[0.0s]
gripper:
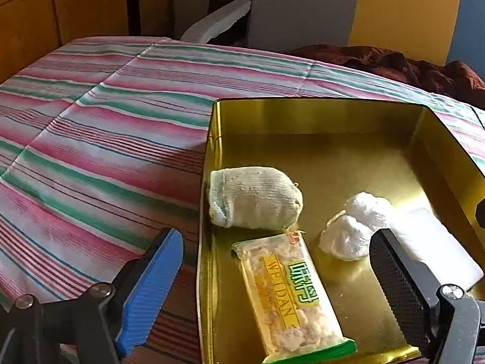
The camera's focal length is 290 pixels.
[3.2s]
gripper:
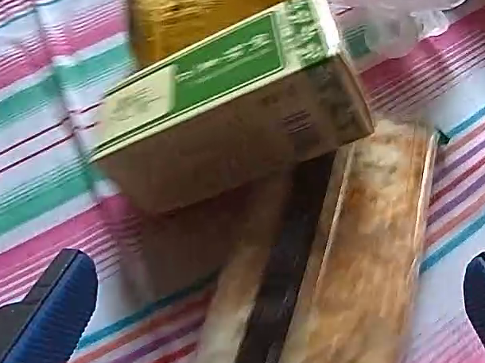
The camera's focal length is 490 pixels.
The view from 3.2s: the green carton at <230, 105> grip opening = 4.0 cm
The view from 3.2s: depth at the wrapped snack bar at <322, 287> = 11.5 cm
